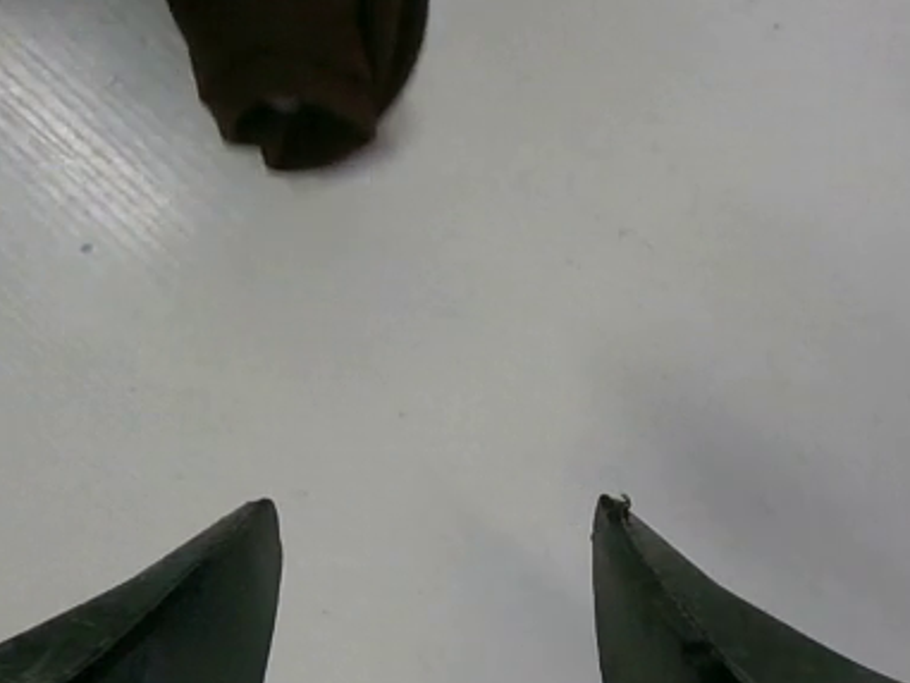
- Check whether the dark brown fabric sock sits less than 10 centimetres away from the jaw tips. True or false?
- False.
